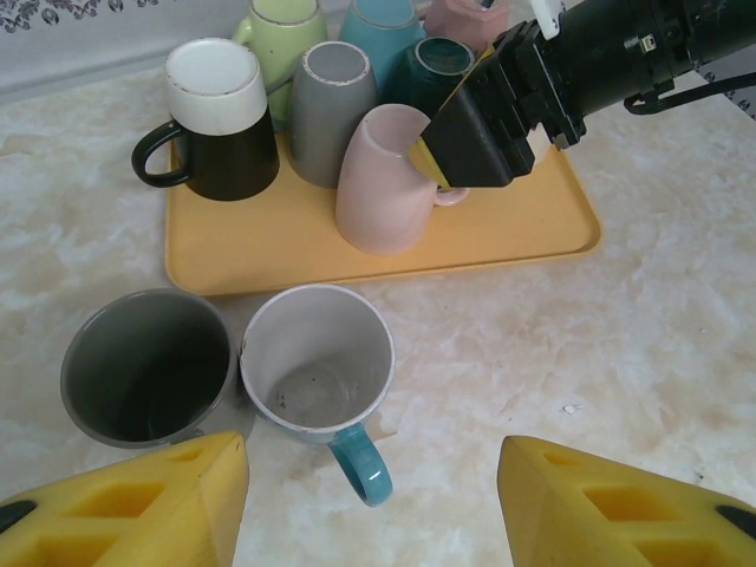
If someone blew on the grey mug @ (148, 367) from the side facing the middle of the photo, which way would it drift in the image, left or right? left
To close the gap between the teal handle and the grey mug @ (148, 367) by moving only the grey mug @ (148, 367), which way should the arm slide it in the image, right or left? right
